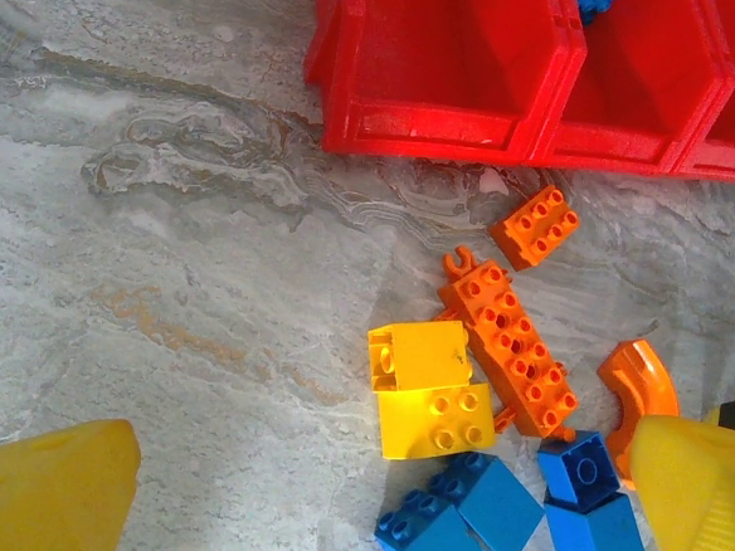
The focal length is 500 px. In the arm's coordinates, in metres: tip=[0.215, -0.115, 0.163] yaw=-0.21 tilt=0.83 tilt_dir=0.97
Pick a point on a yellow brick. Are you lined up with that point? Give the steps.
Yellow brick: at (420, 355)
Where the gripper would land, going straight down: (255, 428)
Offset right in the picture: about 0.070 m
Offset up in the picture: about 0.033 m
Picture right, in the arm's axes = (cos(yaw), sin(yaw)) = (cos(-0.21), sin(-0.21)) = (0.978, -0.208)
Picture up, in the arm's axes = (-sin(yaw), cos(yaw)) = (0.208, 0.978)
Move = offset right * picture right + offset up * picture up = 0.070 * (0.978, -0.208) + 0.033 * (0.208, 0.978) = (0.075, 0.018) m
Goal = tip + move = (0.215, -0.115) + (0.075, 0.018) = (0.290, -0.097) m
Distance to move = sqrt(0.075^2 + 0.018^2) = 0.077 m
Lined up (within 0.02 m)? 0.077 >= 0.02, so no
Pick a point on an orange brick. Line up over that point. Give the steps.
Orange brick: at (526, 235)
Where the gripper would land, going straight down: (255, 428)
Offset right in the picture: about 0.146 m
Offset up in the picture: about 0.108 m
Picture right, in the arm's axes = (cos(yaw), sin(yaw)) = (cos(-0.21), sin(-0.21)) = (0.978, -0.208)
Picture up, in the arm's axes = (-sin(yaw), cos(yaw)) = (0.208, 0.978)
Move = offset right * picture right + offset up * picture up = 0.146 * (0.978, -0.208) + 0.108 * (0.208, 0.978) = (0.165, 0.075) m
Goal = tip + move = (0.215, -0.115) + (0.165, 0.075) = (0.380, -0.040) m
Distance to move = sqrt(0.165^2 + 0.075^2) = 0.181 m
Lined up before the move (within 0.02 m)? 0.181 >= 0.02, so no
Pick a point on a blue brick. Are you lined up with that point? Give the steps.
Blue brick: at (487, 493)
Where the gripper would land, going straight down: (255, 428)
Offset right in the picture: about 0.103 m
Offset up in the picture: about -0.028 m
Picture right, in the arm's axes = (cos(yaw), sin(yaw)) = (cos(-0.21), sin(-0.21)) = (0.978, -0.208)
Picture up, in the arm's axes = (-sin(yaw), cos(yaw)) = (0.208, 0.978)
Move = offset right * picture right + offset up * picture up = 0.103 * (0.978, -0.208) + (-0.028) * (0.208, 0.978) = (0.095, -0.049) m
Goal = tip + move = (0.215, -0.115) + (0.095, -0.049) = (0.310, -0.164) m
Distance to move = sqrt(0.095^2 + (-0.049)^2) = 0.107 m
Lined up (within 0.02 m)? 0.107 >= 0.02, so no
